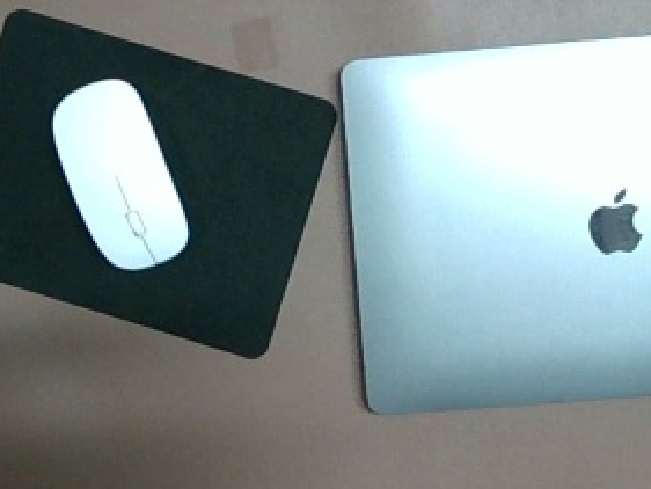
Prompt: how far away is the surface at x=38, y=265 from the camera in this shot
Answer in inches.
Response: 21.4in

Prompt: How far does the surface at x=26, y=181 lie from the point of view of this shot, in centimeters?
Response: 53.9cm

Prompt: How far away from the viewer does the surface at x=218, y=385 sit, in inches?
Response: 21.6in

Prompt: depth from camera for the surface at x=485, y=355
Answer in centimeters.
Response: 53.8cm

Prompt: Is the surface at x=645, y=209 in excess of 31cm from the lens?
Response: Yes

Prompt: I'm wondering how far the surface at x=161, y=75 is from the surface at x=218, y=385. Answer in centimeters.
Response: 19.0cm

